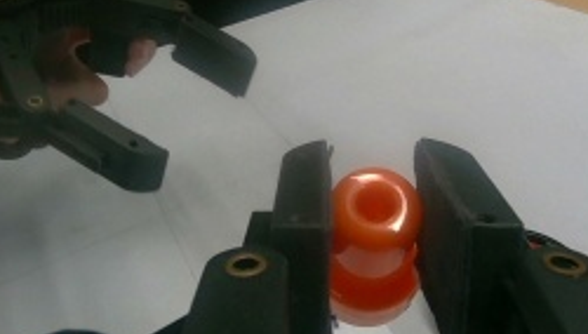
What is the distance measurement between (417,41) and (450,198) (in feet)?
1.26

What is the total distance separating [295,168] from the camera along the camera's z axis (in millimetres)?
95

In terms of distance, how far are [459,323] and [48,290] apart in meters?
0.25

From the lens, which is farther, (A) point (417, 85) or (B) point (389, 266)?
(A) point (417, 85)

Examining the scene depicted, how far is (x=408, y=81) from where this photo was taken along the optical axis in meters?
0.39

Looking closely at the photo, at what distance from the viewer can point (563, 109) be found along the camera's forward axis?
12.81 inches

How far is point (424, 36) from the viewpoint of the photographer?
440 mm

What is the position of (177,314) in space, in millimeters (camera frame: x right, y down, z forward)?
(-55, 70, 249)

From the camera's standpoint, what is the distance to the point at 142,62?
0.829 feet

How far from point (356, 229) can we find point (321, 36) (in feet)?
1.32

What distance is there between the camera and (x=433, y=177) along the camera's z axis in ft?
0.29

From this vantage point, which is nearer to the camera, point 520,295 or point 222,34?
point 520,295

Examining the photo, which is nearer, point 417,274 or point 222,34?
point 417,274

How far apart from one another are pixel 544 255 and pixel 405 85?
32.4 centimetres

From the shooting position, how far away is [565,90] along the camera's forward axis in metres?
0.34

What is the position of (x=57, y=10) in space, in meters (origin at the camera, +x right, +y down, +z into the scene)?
(-0.099, -0.066, 0.219)

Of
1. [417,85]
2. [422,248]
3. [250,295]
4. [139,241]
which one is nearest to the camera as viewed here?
[250,295]

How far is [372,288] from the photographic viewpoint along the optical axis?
0.316 ft

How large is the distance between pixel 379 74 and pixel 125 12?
22.4 centimetres

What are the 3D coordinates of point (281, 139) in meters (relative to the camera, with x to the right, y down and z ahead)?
(-0.008, -0.019, 0.352)

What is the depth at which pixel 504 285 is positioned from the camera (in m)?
0.07

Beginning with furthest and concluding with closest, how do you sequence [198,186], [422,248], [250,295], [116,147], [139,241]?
[198,186] > [139,241] > [116,147] > [422,248] > [250,295]
